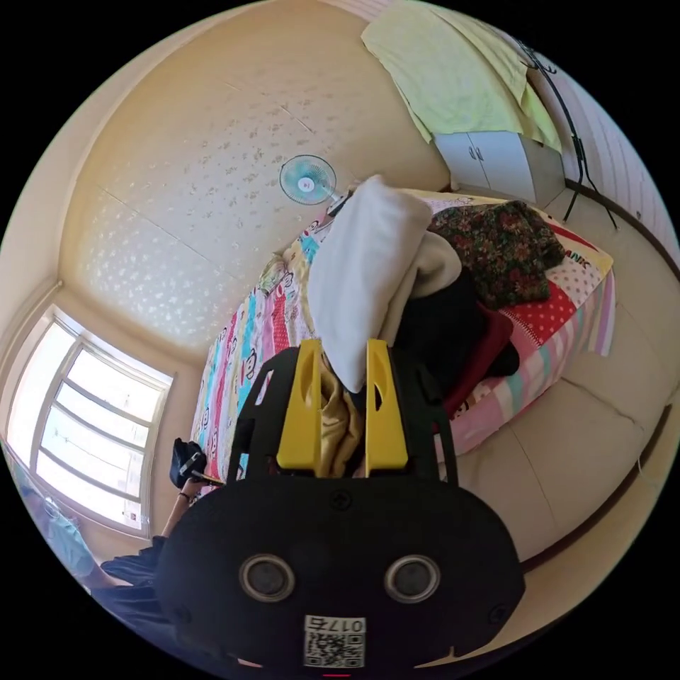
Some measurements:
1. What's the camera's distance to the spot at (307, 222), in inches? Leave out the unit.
54.4
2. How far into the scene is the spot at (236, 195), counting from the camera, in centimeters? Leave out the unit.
108.3
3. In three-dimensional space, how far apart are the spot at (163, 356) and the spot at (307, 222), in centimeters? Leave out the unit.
207.7
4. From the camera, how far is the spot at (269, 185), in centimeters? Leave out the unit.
110.6
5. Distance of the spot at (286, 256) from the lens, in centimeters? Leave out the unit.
140.9
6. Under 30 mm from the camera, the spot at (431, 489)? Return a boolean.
False
